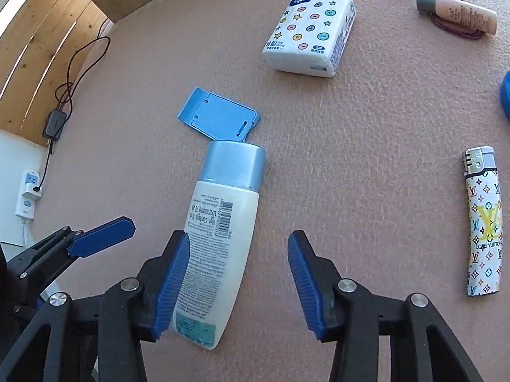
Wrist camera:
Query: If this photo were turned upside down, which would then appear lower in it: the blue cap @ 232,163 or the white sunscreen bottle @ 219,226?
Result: The blue cap.
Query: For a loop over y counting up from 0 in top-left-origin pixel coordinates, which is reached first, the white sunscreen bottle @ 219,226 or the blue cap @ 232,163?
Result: The blue cap.
